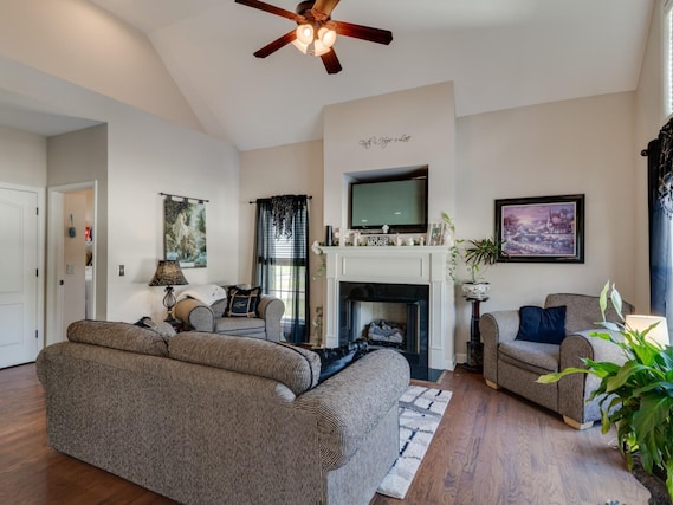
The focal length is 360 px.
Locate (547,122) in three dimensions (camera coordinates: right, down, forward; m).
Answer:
(2.34, -1.44, 3.86)

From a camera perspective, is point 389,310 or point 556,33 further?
point 389,310

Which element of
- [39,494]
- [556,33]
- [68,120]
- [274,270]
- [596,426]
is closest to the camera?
[39,494]

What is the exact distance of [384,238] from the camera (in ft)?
14.1

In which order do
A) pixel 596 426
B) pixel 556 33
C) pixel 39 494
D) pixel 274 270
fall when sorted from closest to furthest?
pixel 39 494, pixel 596 426, pixel 556 33, pixel 274 270

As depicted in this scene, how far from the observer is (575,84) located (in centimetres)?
363

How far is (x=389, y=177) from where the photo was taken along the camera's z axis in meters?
4.56

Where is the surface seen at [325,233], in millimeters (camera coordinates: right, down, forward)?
(-132, -248, 4649)

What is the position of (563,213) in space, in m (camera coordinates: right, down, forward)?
(2.46, -0.42, 3.76)

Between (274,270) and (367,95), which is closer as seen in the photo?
(367,95)

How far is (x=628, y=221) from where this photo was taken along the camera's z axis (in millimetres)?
3525

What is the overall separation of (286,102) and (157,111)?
5.41ft

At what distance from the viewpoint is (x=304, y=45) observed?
2742mm

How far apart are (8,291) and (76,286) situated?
27.0 inches

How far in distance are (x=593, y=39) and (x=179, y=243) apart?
16.9 feet

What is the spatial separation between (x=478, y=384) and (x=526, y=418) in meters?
0.73

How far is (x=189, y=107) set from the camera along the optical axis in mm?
5152

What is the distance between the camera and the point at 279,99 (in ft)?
15.7

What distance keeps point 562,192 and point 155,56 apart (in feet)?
16.9

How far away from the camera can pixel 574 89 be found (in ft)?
12.0

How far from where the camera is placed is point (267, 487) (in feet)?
5.06

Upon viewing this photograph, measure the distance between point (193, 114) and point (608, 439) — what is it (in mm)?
5887

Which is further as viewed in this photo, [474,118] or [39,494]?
[474,118]
